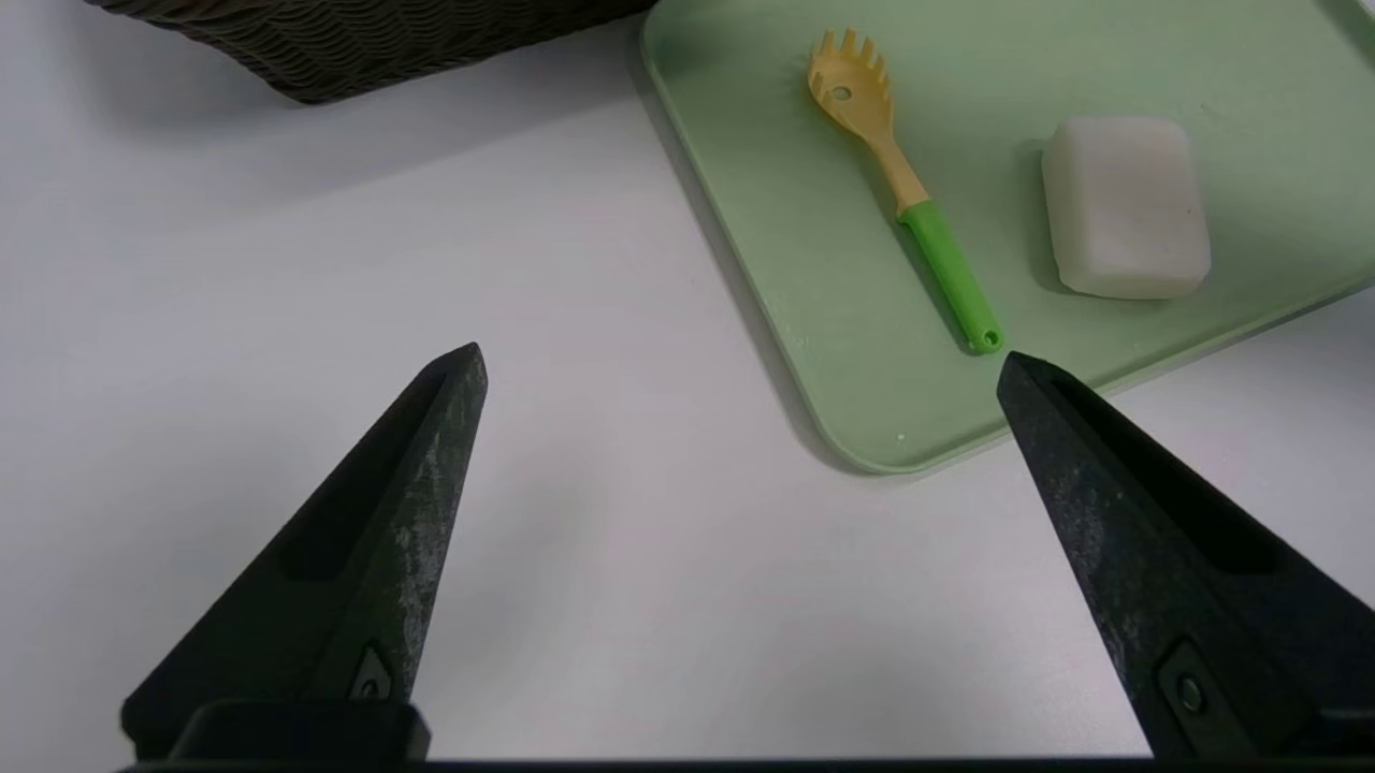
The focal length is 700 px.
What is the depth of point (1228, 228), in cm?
33.6
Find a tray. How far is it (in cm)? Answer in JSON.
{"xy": [1248, 68], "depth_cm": 36.6}
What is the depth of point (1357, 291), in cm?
32.9
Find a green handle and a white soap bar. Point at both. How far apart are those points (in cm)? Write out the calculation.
Green handle: at (924, 218), depth ≈ 31.3 cm
White soap bar: at (1129, 227), depth ≈ 30.0 cm
Gap in the image plane ≈ 8.6 cm
Depth gap = 31.3 - 30.0 = 1.3 cm
Distance = √(gap in the image plane² + depth gap²) = √(8.6² + 1.3²) = 8.7 cm
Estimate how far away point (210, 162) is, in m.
0.322
